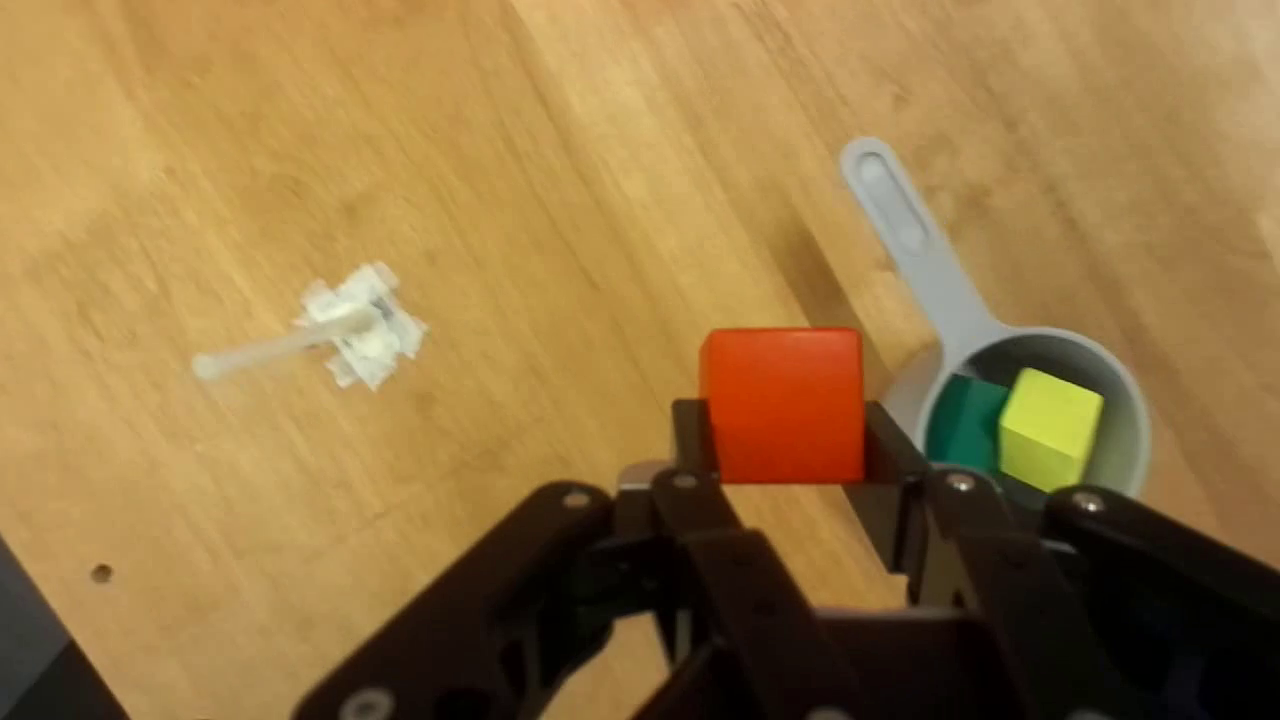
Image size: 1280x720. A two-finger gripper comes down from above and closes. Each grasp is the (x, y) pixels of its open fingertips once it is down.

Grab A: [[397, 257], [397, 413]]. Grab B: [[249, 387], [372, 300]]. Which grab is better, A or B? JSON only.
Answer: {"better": "B", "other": "misses"}

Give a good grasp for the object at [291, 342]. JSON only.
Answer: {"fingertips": [[286, 308], [341, 373]]}

